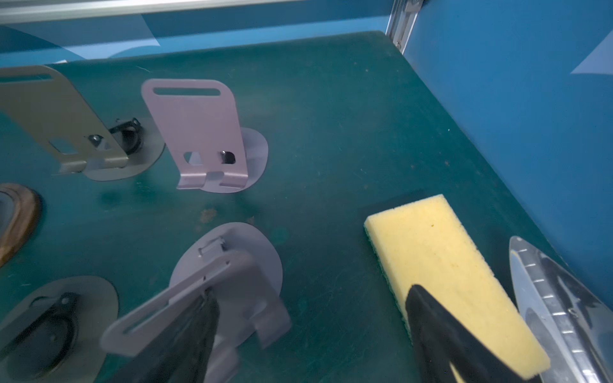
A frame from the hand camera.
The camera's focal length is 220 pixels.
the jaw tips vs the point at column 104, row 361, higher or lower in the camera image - higher
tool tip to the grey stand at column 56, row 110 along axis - 10.9 cm
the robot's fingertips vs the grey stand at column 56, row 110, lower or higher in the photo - lower
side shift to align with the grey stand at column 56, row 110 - 19.1 cm to the left
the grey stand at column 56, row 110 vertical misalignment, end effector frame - 5.5 cm up
